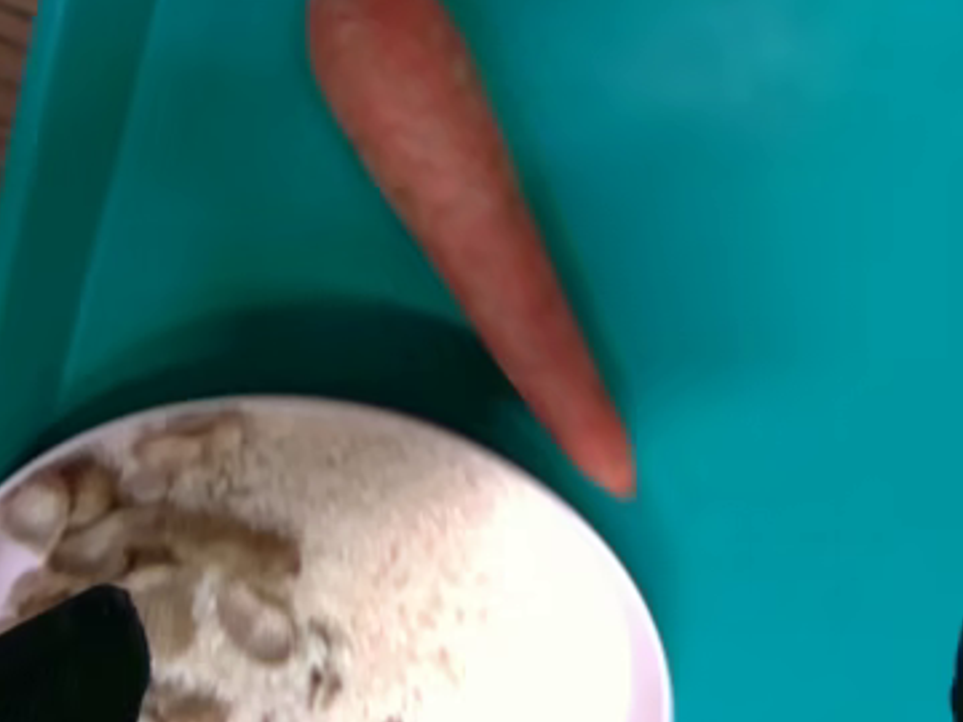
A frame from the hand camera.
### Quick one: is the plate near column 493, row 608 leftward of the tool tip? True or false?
true

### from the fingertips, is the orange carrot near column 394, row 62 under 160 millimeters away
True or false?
true

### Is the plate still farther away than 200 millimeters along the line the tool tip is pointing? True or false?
false

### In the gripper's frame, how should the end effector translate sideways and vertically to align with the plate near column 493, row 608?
14 millimeters left; 89 millimeters down

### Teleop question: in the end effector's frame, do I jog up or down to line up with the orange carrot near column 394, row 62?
up

